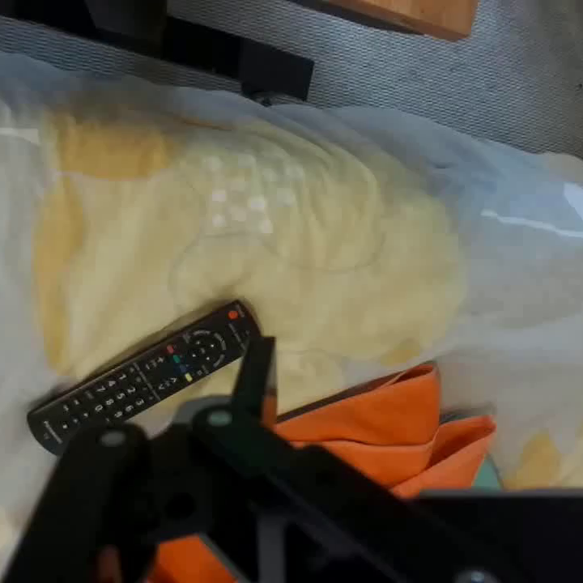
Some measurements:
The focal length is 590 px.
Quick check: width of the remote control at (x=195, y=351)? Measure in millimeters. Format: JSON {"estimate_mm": 49}
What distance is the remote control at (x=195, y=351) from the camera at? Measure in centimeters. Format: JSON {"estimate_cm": 53.1}
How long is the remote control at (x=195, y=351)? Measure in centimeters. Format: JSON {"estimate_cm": 21.4}
